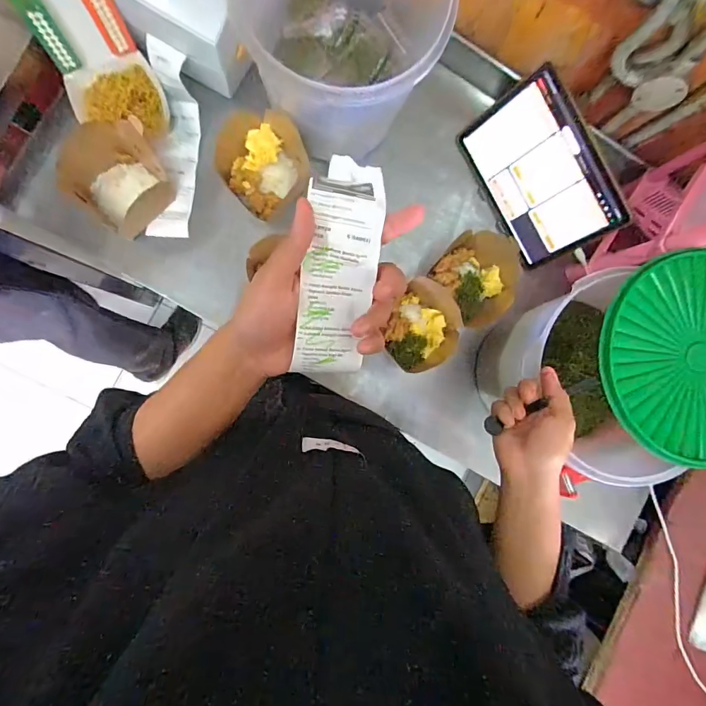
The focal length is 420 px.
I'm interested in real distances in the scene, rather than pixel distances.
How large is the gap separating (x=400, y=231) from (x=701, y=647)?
92.2 centimetres

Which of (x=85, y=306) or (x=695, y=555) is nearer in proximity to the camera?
(x=695, y=555)

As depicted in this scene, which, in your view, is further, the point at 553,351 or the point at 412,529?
the point at 553,351

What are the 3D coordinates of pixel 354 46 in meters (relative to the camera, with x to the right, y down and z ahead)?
(0.002, -0.473, 0.646)

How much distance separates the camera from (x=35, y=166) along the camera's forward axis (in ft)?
2.089

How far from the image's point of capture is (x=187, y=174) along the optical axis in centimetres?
66.1

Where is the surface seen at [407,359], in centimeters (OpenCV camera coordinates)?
(8.4, 1.0, 64.5)

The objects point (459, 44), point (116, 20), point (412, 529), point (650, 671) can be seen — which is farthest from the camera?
point (650, 671)

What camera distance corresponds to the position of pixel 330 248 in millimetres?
291

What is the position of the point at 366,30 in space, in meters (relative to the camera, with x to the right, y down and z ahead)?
(0.020, -0.499, 0.648)

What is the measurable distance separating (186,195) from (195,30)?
0.215 m

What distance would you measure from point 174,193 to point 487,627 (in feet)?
2.262

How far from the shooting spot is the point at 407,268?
69.7 cm

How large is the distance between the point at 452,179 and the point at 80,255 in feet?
2.178

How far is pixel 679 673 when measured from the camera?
28.85 inches

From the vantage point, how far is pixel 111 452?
12.82 inches

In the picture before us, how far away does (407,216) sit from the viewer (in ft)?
0.945

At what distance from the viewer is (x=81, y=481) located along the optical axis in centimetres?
30.1

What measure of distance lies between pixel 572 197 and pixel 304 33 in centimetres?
47.7

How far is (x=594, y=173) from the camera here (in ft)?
1.968

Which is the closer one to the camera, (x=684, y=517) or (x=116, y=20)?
(x=116, y=20)

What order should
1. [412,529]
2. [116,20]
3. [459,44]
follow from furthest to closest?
[459,44] → [116,20] → [412,529]

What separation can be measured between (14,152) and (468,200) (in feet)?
2.317
